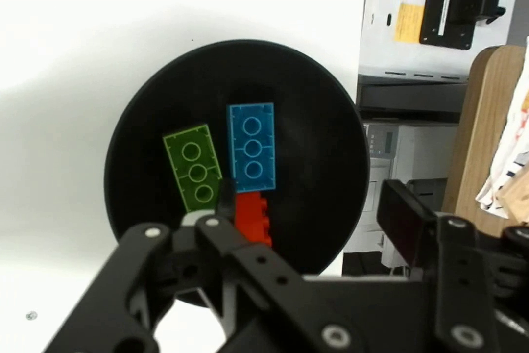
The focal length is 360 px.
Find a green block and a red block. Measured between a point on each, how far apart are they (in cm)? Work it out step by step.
Green block: at (192, 169), depth ≈ 25.4 cm
Red block: at (250, 215), depth ≈ 25.5 cm
Difference across the image ≈ 5.2 cm
Depth difference = 25.5 - 25.4 = 0.1 cm
Distance = √(difference across the image² + depth difference²) = √(5.2² + 0.1²) = 5.2 cm
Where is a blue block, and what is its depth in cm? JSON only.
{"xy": [262, 148], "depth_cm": 25.8}
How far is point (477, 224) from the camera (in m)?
0.482
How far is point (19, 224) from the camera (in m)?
0.251
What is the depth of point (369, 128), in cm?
99.3
